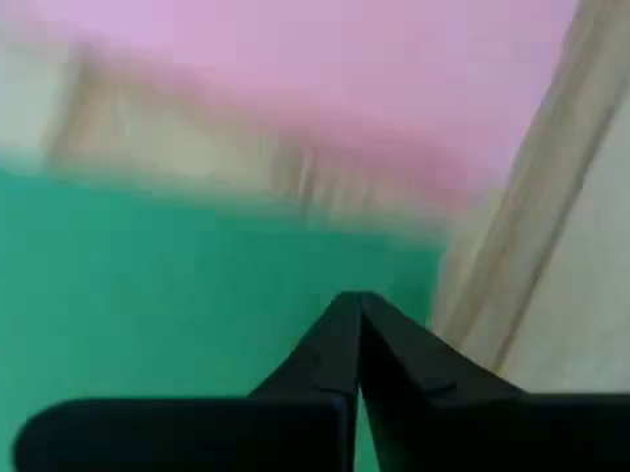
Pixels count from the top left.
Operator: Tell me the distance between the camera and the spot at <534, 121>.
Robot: Looks like 12 cm.
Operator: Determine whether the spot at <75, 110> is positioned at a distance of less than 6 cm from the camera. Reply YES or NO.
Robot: NO
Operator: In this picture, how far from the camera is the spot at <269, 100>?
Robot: Around 13 cm.
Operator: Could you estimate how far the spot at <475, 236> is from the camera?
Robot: Around 12 cm.
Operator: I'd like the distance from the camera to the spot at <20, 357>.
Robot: That's 14 cm.
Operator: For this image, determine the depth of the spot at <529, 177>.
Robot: Somewhere near 12 cm.
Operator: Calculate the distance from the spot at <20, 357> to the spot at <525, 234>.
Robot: It comes to 16 cm.
